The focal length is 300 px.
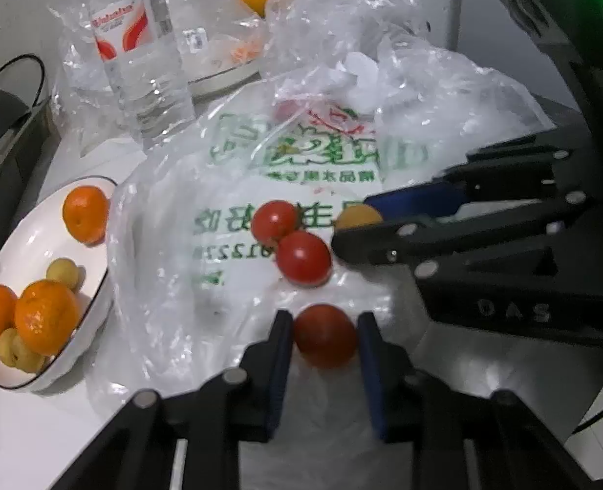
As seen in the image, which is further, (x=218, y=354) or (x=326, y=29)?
(x=326, y=29)

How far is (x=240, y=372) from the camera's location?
0.080 metres

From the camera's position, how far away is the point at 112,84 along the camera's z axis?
191 millimetres

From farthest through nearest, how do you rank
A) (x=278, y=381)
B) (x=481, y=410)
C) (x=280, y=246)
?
1. (x=280, y=246)
2. (x=278, y=381)
3. (x=481, y=410)

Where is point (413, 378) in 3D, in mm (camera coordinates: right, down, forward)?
(31, 38, 74)

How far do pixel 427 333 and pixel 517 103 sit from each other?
0.595 ft

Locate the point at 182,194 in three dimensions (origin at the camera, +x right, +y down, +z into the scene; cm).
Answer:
(-7.8, -3.3, 18.3)

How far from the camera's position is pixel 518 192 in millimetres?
109

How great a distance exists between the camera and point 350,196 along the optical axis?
0.191m

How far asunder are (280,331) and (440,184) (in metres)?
0.096

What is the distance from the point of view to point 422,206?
0.137 m

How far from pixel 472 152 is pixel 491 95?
95 mm

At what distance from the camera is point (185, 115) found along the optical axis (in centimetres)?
24.6

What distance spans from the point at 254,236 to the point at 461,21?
1.993 feet

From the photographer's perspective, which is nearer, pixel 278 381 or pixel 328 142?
pixel 278 381

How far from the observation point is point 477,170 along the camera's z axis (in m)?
0.118

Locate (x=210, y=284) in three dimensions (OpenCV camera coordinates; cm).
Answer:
(-5.0, 2.1, 16.0)

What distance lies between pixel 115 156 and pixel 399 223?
0.313m

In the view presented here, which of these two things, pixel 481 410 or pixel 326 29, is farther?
pixel 326 29

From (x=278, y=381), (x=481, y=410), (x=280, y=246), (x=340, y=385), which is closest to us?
(x=481, y=410)

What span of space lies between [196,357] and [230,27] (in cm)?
35.4

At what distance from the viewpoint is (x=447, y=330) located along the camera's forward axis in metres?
0.126

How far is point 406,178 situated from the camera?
0.195 metres
